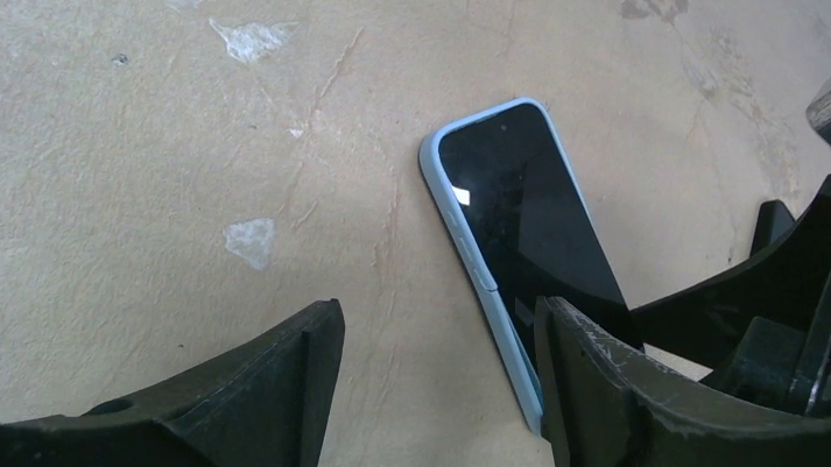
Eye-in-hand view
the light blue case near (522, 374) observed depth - 215 mm
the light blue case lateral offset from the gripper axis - right 32 mm
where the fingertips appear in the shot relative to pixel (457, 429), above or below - above
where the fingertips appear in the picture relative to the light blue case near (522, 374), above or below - above
